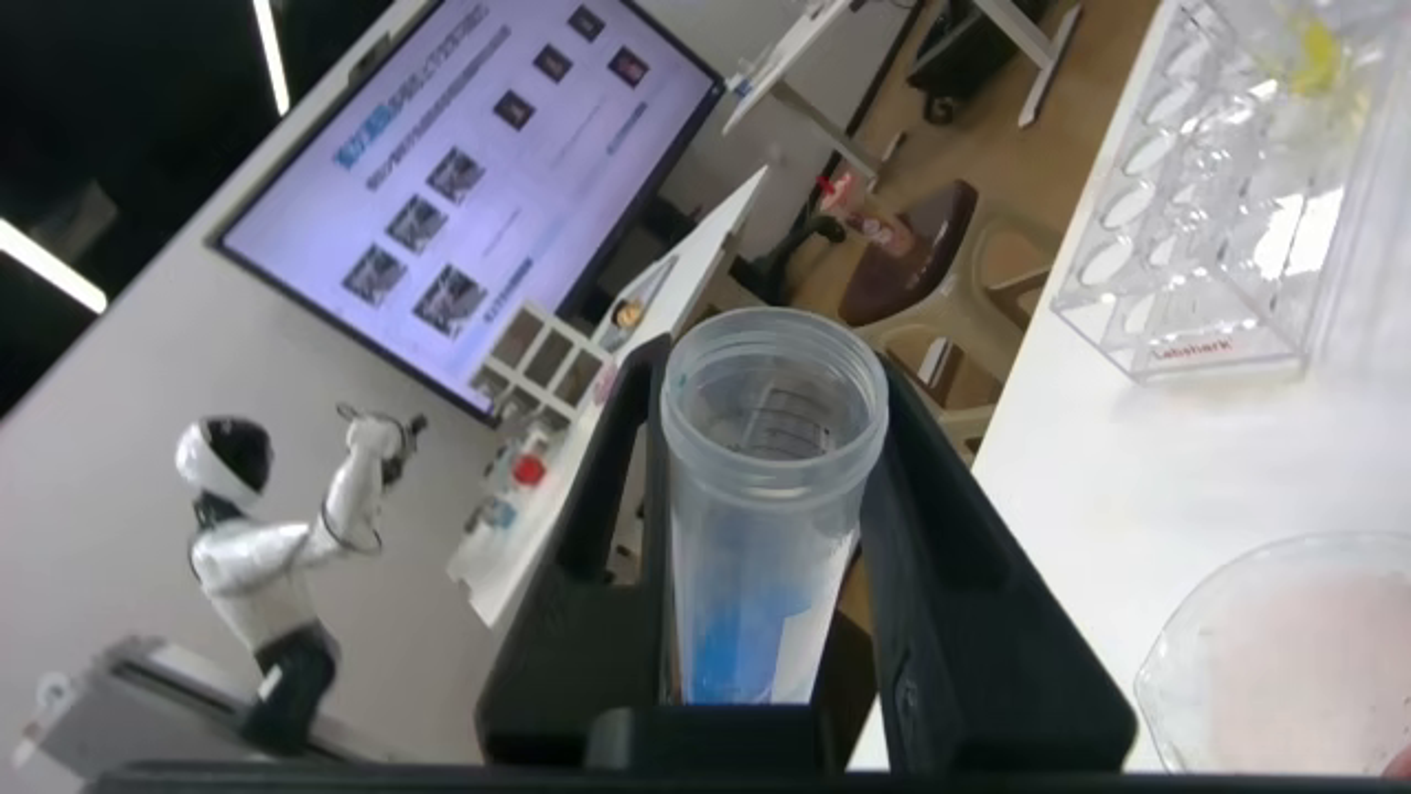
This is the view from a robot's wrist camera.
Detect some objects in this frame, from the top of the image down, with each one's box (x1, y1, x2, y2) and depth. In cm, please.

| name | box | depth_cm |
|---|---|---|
| large display screen | [218, 0, 721, 415] | 283.7 |
| white table | [972, 0, 1411, 697] | 34.7 |
| black suitcase | [906, 0, 1049, 124] | 265.6 |
| white table | [448, 168, 767, 629] | 155.1 |
| brown chair | [838, 181, 1060, 459] | 124.3 |
| white rack | [472, 302, 611, 428] | 185.6 |
| white humanoid robot | [176, 406, 426, 754] | 146.6 |
| red bottle cap | [511, 454, 547, 485] | 177.8 |
| clear petri dish | [1135, 532, 1411, 774] | 16.6 |

